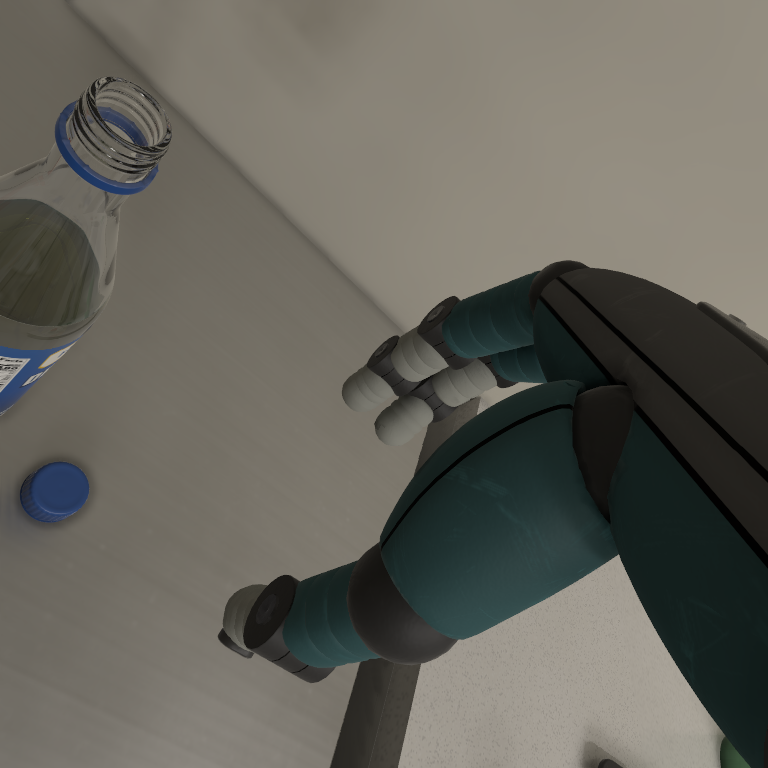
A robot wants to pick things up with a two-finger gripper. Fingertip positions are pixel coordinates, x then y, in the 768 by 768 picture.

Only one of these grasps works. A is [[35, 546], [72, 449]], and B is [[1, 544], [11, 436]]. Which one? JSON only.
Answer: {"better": "A", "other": "slips"}

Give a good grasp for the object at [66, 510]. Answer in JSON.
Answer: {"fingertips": [[22, 455], [78, 532]]}

